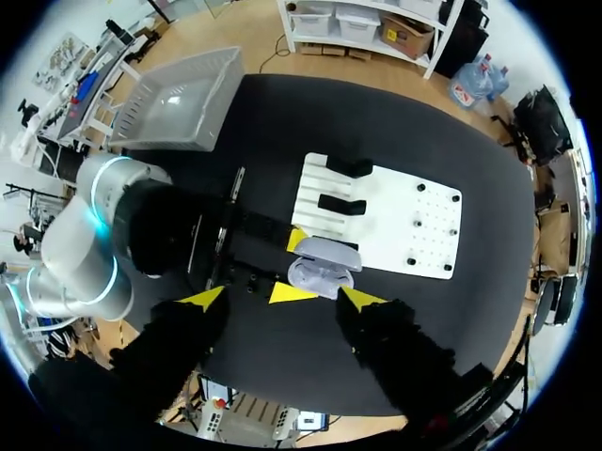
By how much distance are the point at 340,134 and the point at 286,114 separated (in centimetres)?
10.6

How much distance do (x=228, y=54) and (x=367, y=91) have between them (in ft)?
0.99

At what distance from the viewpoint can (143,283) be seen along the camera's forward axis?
1.124 ft

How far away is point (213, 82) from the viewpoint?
37.1 cm

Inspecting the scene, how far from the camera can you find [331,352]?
275mm

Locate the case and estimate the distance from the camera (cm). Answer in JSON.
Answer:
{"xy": [320, 268], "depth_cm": 14.0}

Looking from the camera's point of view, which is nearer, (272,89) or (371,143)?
(371,143)

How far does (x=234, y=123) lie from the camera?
0.35 meters

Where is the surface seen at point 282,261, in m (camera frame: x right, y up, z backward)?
(-0.011, -0.066, -0.304)

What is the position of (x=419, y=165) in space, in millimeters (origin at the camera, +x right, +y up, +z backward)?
(227, 93, -284)

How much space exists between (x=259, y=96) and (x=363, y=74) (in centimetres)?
125.6

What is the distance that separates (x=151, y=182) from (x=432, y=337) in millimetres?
453

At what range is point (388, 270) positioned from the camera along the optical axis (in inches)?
10.67

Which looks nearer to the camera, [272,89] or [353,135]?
[353,135]

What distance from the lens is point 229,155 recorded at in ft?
1.11

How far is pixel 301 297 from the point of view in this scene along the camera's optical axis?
0.498ft

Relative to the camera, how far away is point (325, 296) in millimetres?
136
